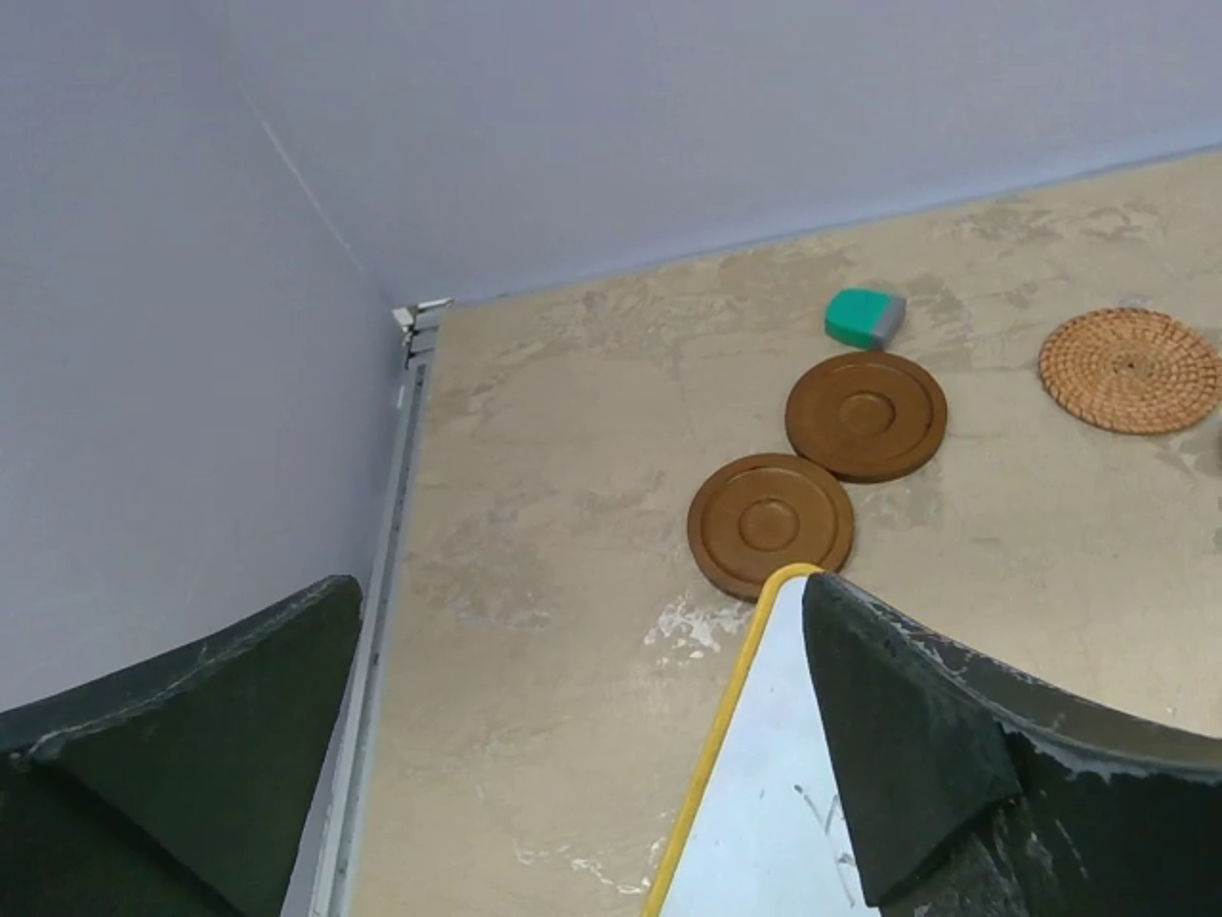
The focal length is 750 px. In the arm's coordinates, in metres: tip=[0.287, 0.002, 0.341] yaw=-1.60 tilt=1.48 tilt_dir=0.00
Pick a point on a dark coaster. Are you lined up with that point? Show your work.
Dark coaster: at (770, 526)
Going straight down, the gripper lands at: (712, 800)
Offset right in the picture ≈ 0.036 m
Offset up in the picture ≈ 0.196 m
Picture right, in the arm's axes = (cos(yaw), sin(yaw)) = (cos(-1.60), sin(-1.60)) = (-0.029, -1.000)
Picture up, in the arm's axes = (-sin(yaw), cos(yaw)) = (1.000, -0.029)
Move = offset right × picture right + offset up × picture up = 0.036 × (-0.029, -1.000) + 0.196 × (1.000, -0.029) = (0.195, -0.042) m
Target = tip + move = (0.287, 0.002) + (0.195, -0.042) = (0.482, -0.040) m
Length of the move = √(0.195² + (-0.042)²) = 0.199 m
Lined up (within 0.02 m)? 0.199 ≥ 0.02, so no
